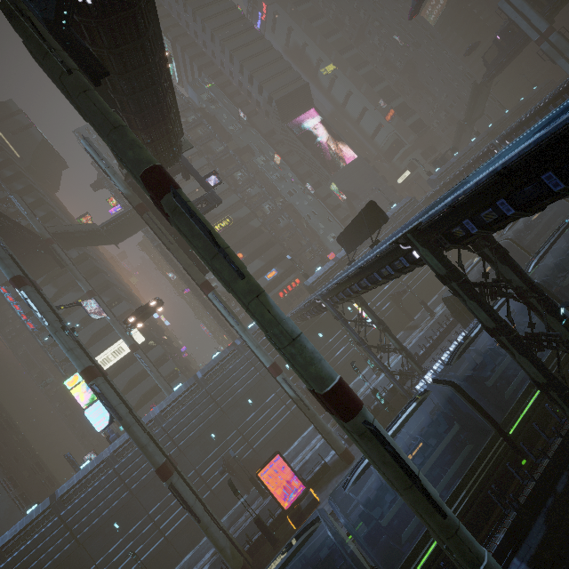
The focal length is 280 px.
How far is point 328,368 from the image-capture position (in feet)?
28.7

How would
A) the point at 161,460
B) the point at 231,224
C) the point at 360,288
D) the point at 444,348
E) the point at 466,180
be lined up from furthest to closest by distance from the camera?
the point at 231,224 > the point at 444,348 > the point at 161,460 > the point at 360,288 > the point at 466,180

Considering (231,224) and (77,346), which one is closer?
(77,346)

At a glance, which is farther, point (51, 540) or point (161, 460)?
point (51, 540)

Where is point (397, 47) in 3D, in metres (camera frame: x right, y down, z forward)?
(30.43, -63.61, 76.38)

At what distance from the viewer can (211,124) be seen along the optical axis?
2330 inches

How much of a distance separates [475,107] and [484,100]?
3124 millimetres

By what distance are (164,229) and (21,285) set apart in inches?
437

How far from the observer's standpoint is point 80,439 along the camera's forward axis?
206 ft

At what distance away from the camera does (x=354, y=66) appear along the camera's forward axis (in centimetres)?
7369

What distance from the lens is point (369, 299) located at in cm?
4056

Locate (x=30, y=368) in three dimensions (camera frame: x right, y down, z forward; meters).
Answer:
(-57.43, 19.01, 64.38)

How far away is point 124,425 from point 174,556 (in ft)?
66.7

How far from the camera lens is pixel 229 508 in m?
31.6

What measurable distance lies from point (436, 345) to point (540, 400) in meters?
14.8

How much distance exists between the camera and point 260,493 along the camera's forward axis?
2812cm

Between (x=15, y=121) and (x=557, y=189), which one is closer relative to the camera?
(x=557, y=189)

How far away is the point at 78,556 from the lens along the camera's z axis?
28.4 m

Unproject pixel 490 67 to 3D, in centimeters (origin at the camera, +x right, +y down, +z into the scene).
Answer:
(3572, -3773, 4938)

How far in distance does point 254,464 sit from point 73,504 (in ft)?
61.2

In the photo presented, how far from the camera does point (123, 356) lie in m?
43.1

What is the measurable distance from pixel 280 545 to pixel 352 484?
43.8 ft

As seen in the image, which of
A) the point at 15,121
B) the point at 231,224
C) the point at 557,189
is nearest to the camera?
the point at 557,189
